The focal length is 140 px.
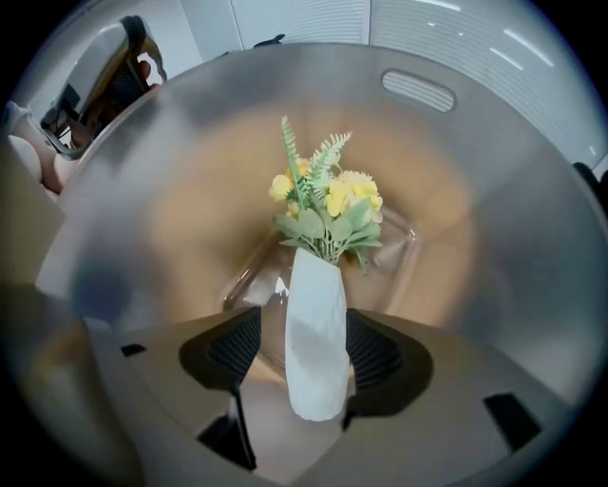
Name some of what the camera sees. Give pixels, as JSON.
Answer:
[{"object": "white vase", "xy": [316, 343]}, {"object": "flowers", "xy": [329, 195]}]

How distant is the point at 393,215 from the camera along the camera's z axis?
33.1cm

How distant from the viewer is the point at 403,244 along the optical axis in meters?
0.314
